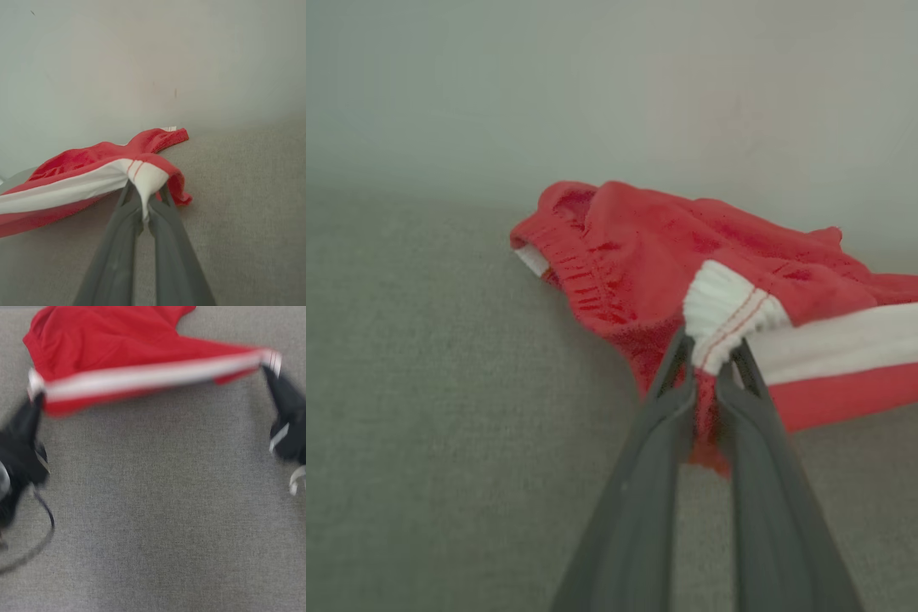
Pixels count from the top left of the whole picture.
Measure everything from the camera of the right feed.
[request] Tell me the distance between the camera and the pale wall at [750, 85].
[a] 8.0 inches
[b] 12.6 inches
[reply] [b] 12.6 inches
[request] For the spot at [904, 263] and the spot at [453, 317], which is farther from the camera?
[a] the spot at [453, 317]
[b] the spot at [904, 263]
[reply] [b] the spot at [904, 263]
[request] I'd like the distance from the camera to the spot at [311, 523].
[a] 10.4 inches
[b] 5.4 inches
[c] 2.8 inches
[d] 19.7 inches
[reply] [b] 5.4 inches
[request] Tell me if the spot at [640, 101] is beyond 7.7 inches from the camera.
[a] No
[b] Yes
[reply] [b] Yes
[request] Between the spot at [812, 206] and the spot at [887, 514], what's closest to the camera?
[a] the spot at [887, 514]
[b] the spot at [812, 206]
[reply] [a] the spot at [887, 514]
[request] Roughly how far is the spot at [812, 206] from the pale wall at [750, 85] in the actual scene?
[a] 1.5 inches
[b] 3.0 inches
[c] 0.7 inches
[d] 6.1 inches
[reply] [d] 6.1 inches
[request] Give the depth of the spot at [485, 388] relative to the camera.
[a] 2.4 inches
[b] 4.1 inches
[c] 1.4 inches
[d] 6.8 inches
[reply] [d] 6.8 inches
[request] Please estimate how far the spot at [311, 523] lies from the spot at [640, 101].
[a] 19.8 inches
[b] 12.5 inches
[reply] [b] 12.5 inches
